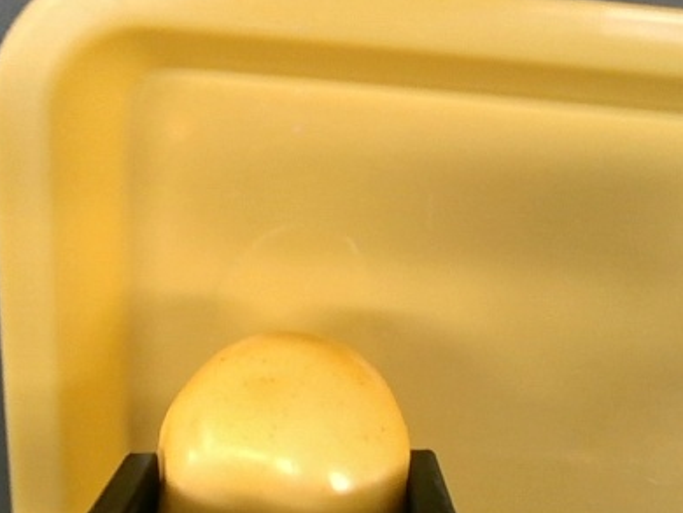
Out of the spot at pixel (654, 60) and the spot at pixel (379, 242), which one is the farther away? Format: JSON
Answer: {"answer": "spot at pixel (379, 242)"}
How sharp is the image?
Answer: Somewhat soft and slightly blurry.
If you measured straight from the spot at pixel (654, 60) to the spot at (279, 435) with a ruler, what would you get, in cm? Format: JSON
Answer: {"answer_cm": 12}
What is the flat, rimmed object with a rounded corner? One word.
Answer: Tray
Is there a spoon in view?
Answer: No, there isn't one.
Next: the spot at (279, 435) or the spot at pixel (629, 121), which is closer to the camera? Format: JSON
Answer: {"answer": "spot at (279, 435)"}
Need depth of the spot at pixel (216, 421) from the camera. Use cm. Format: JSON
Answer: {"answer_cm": 14}
